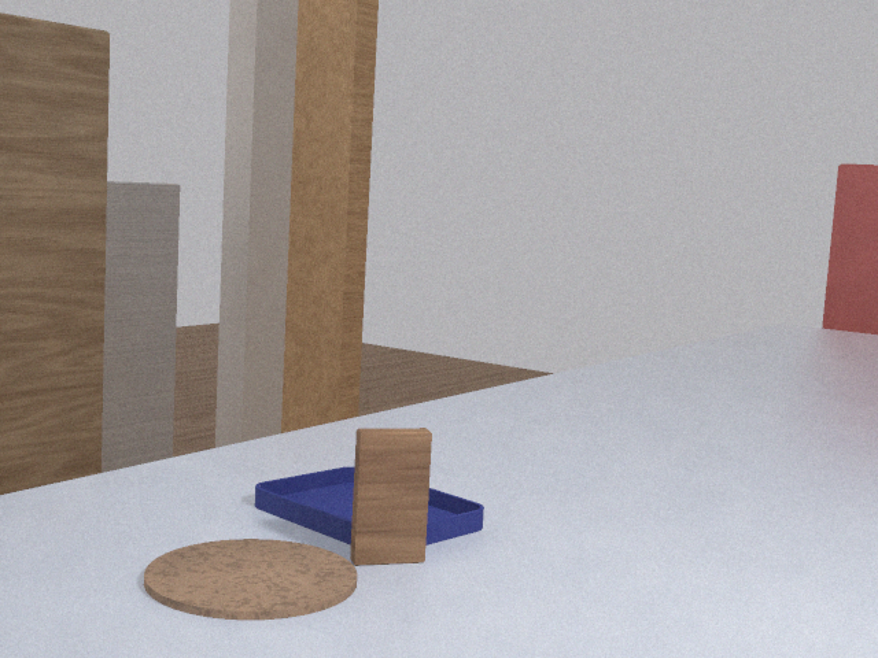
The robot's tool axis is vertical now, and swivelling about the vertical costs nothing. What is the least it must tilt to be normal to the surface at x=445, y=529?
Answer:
90°
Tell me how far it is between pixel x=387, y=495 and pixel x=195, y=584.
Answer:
10.2 cm
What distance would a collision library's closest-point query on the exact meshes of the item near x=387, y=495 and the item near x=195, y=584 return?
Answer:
0.4 cm
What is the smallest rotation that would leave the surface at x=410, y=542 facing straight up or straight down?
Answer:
90°
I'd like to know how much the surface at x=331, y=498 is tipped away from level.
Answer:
0°
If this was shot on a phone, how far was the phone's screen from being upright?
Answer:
7°
